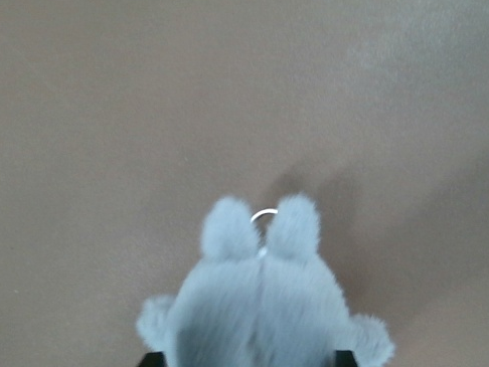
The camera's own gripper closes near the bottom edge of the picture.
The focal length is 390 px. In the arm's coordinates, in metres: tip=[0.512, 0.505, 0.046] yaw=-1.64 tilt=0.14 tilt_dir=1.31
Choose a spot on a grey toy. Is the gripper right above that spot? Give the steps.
Grey toy: at (258, 334)
Going straight down, the gripper lands at: (249, 365)
Gap right in the image ≈ 0.009 m
Gap up in the image ≈ 0.022 m
Image right, in the arm's axes = (cos(yaw), sin(yaw)) = (cos(-1.64), sin(-1.64)) = (-0.069, -0.998)
Image up, in the arm's axes = (-sin(yaw), cos(yaw)) = (0.998, -0.069)
Move = gap right * image right + gap up * image up = 0.009 * (-0.069, -0.998) + 0.022 * (0.998, -0.069) = (0.021, -0.010) m
Goal = tip + move = (0.512, 0.505) + (0.021, -0.010) = (0.533, 0.495) m
Distance to move = sqrt(0.021^2 + (-0.010)^2) = 0.023 m
Lined up (within 0.02 m)? 0.023 >= 0.02, so no
